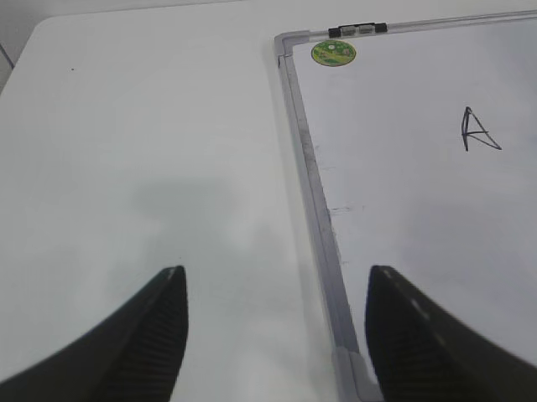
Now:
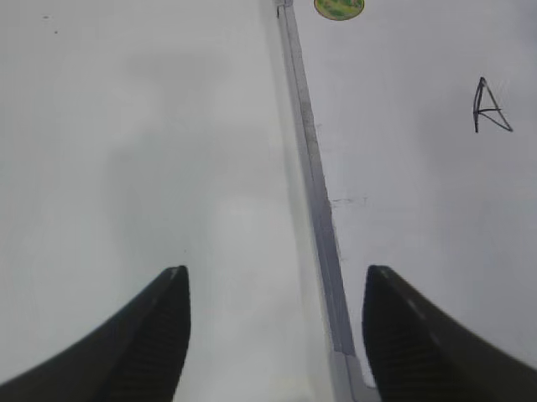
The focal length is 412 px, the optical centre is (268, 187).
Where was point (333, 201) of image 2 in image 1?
[332, 209]
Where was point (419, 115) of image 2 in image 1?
[411, 138]
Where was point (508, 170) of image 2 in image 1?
[501, 182]
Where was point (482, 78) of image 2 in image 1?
[467, 107]
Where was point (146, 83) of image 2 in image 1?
[159, 117]
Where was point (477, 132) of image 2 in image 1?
[466, 151]
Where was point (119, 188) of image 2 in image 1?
[126, 203]
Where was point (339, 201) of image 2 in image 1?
[338, 209]
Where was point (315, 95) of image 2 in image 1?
[313, 124]
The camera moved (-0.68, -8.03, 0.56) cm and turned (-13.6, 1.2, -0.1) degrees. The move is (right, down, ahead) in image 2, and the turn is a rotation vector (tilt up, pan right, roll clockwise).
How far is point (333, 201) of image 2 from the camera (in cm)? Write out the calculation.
Match in image 1: (332, 209)
Lens distortion: small
Corrected for the turn = (332, 209) rotated by (13.6, -1.2, 0.1) degrees = (324, 111)
Shift in y = 111 − 201 = -90 px
Pixels from centre = 111 − 187 = -76 px
Depth = (focal length × move down − pixels from centre × move ahead) / shift = (412 × (-8.03) − (-76) × 0.56) / (-90) = (-3308.36 − (-42.56)) / (-90) = -3265.8 / (-90) = 36.3 cm
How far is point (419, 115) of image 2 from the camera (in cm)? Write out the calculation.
Match in image 1: (411, 138)
Lens distortion: small
Corrected for the turn = (411, 138) rotated by (13.6, -1.2, 0.1) degrees = (410, 35)
Shift in y = 35 − 115 = -80 px
Pixels from centre = 35 − 187 = -152 px
Depth = (focal length × move down − pixels from centre × move ahead) / shift = (412 × (-8.03) − (-152) × 0.56) / (-80) = (-3308.36 − (-85.12)) / (-80) = -3223.24 / (-80) = 40.3 cm
